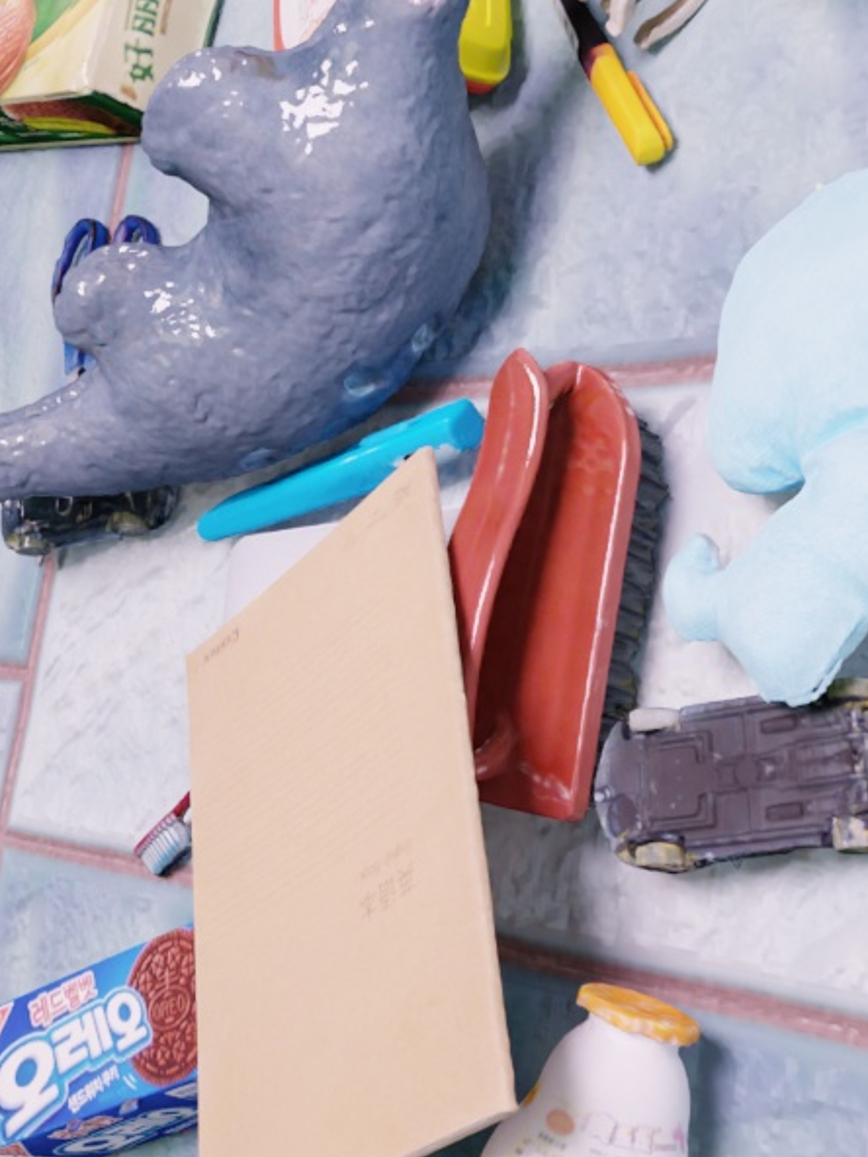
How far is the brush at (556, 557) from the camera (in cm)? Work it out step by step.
Edges: (589, 366), (514, 811)
Real span across the line of sight ~ 14.4 cm
Span in the image = sqrt((589 - 514)**2 + (811 - 366)**2) = 451 px
Focal length ~ 1790 px
Distance from the camera = focal length * real span / span in the image = 1790 * 14.4 / 451 = 57.2 cm
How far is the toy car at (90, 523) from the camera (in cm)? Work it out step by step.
Edges: (0, 524), (174, 512)
Real span across the line of sight ~ 7.7 cm
Span in the image = sqrt((174 - 0)**2 + (524 - 512)**2) = 174 px
Distance from the camera = focal length * real span / span in the image = 1790 * 7.7 / 174 = 79.2 cm
